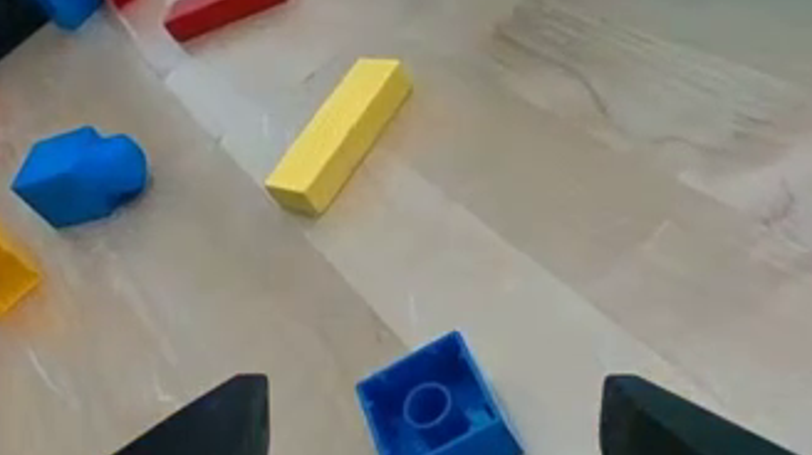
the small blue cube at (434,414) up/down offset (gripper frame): down: 0.054 m
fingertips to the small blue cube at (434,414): 0.104 m
